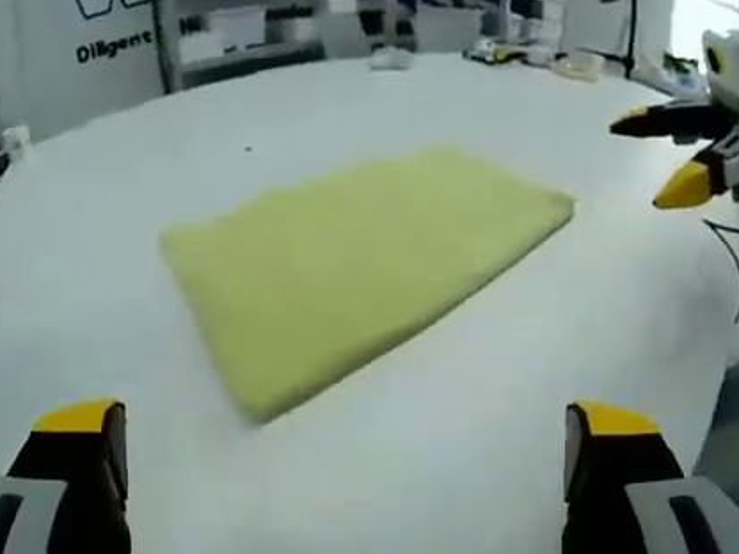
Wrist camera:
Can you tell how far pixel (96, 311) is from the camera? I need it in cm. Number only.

24.7

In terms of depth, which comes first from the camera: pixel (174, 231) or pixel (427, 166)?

pixel (174, 231)

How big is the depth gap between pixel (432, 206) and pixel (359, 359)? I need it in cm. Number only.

13.3

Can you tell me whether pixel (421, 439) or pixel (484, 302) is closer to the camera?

pixel (421, 439)

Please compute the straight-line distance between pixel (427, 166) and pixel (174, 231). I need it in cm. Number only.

29.2

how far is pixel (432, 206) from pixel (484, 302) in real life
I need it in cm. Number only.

13.0

